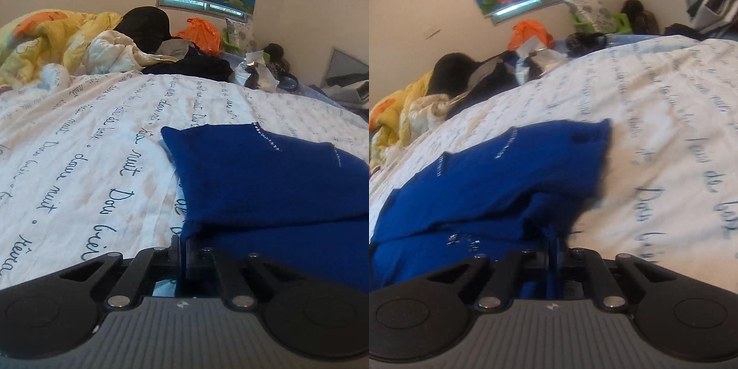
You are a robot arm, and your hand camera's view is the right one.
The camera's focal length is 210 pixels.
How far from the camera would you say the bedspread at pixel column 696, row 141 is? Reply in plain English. The bedspread at pixel column 696, row 141 lies at roughly 0.171 meters from the camera.
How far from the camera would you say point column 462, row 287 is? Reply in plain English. Point column 462, row 287 lies at roughly 0.061 meters from the camera.
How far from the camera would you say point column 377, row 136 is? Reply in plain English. Point column 377, row 136 lies at roughly 0.726 meters from the camera.
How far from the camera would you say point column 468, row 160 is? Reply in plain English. Point column 468, row 160 lies at roughly 0.334 meters from the camera.
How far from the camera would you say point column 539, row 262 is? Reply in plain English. Point column 539, row 262 lies at roughly 0.092 meters from the camera.
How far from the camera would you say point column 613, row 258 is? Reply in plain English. Point column 613, row 258 lies at roughly 0.133 meters from the camera.
